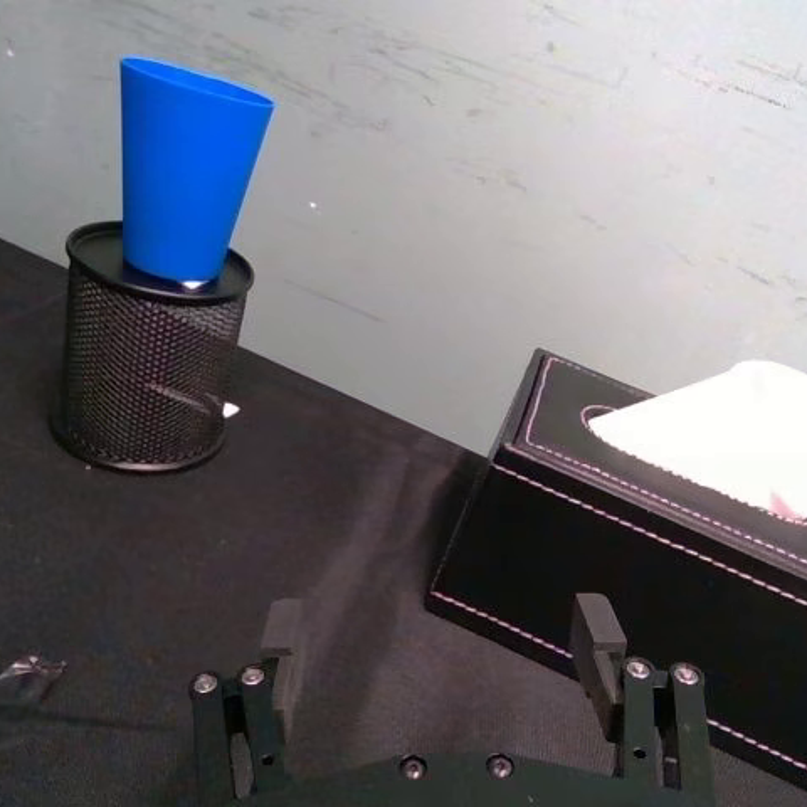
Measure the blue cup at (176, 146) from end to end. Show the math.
Actual size ~ 9.2 cm
Endpoints: (138, 268), (200, 75)
Size in the image = sqrt((200 - 138)**2 + (268 - 75)**2) = 203 px
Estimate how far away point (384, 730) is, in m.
0.24
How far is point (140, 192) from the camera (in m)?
0.28
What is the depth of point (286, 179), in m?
0.69
